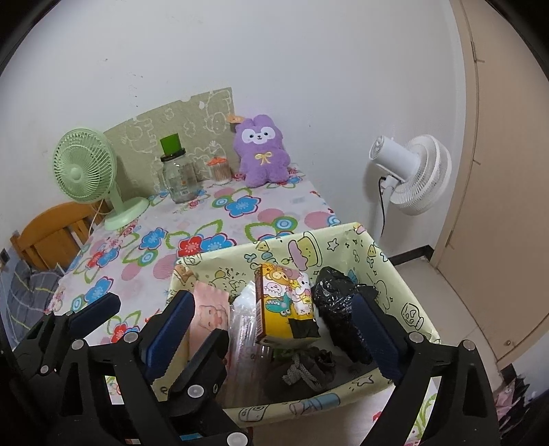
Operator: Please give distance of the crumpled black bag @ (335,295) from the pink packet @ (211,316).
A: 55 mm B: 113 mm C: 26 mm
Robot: B
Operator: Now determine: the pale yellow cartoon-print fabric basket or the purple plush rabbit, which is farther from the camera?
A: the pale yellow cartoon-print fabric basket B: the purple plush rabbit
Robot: B
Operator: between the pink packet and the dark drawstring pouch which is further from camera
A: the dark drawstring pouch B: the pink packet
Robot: B
